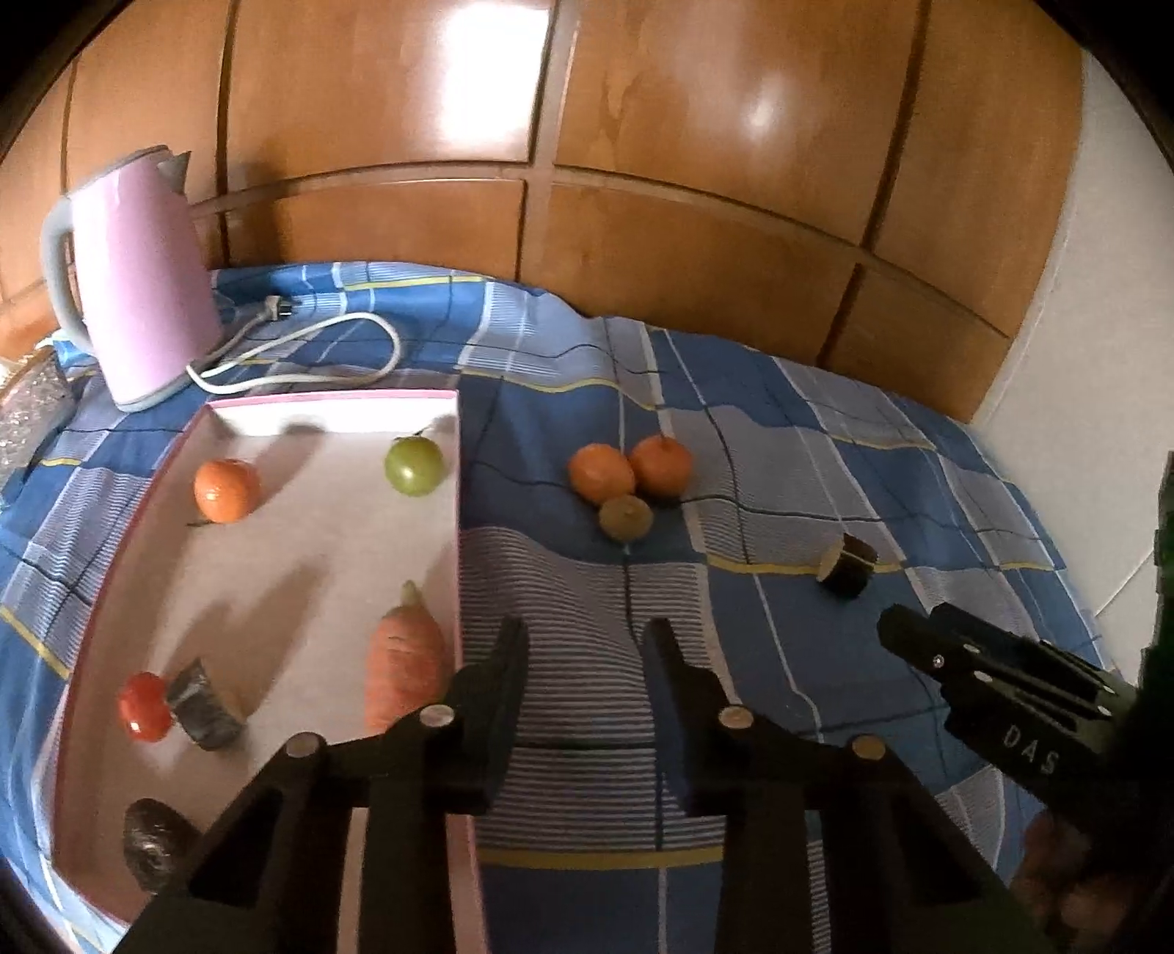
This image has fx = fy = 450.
If a tool sweeps the carrot rightward in the camera image, does the carrot get closer to the kiwi?
Answer:
Yes
In a coordinate system for this image where y increases upward, would the kiwi get a higher y value than the carrot?
Answer:
Yes
If the image were flipped top to bottom before planning, on which side, left or right, would the carrot appear?
Answer:
Left
Split the photo with one vertical cut so the green fruit @ x=413, y=464 and the kiwi land in different parts: is the green fruit @ x=413, y=464 in the right or left part?
Answer:
Left
